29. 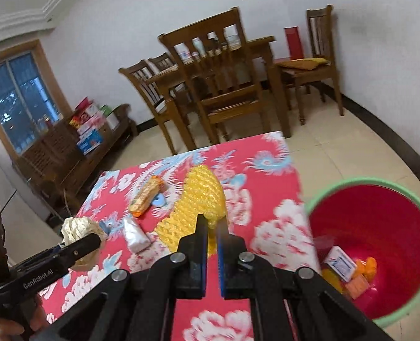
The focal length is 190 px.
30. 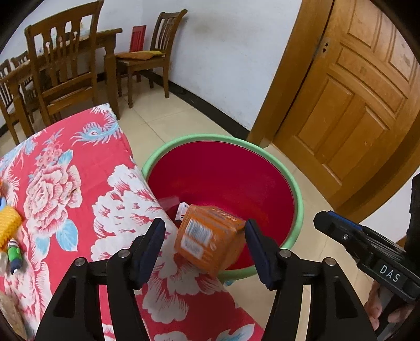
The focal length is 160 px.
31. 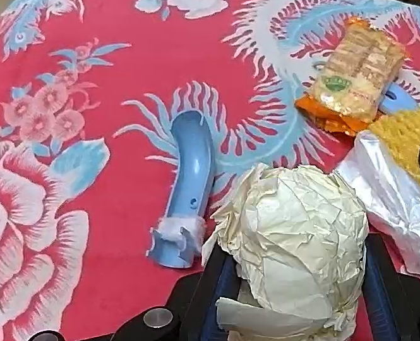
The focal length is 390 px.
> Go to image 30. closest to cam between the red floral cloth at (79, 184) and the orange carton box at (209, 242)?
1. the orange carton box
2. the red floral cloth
1.
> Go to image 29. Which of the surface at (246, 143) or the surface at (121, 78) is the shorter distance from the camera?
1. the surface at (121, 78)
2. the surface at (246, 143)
2.
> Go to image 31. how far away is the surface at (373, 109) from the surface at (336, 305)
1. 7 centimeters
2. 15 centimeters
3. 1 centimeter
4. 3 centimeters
2.
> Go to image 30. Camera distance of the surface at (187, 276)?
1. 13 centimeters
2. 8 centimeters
1.
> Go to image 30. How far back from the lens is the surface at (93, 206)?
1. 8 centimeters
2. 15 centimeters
2.
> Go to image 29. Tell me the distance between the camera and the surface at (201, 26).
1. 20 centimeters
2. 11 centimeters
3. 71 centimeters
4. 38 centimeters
3.
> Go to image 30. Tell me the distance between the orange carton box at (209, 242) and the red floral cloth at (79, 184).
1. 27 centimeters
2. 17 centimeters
2.
